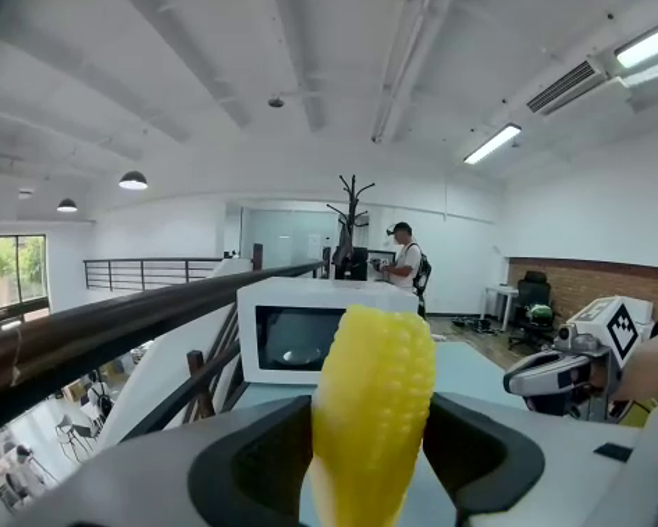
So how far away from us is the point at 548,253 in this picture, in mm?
2476 mm
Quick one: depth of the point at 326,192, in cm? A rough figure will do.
413 cm
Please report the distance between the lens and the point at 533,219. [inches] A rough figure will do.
112 in
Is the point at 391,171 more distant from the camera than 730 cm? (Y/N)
N
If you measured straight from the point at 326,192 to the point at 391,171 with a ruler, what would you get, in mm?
1345 mm
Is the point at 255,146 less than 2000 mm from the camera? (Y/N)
N
